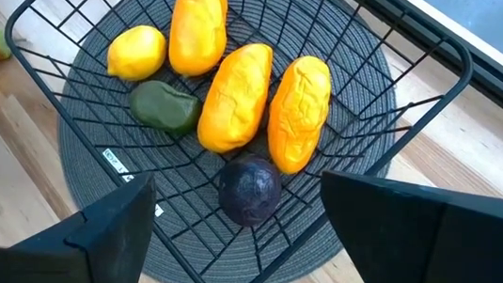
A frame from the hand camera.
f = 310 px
How far left or right should I steer the arm to line up with the green avocado? Answer: Left: 5.6 cm
Going 10 cm along the direction the fingers point: short of the green avocado still? Answer: Yep
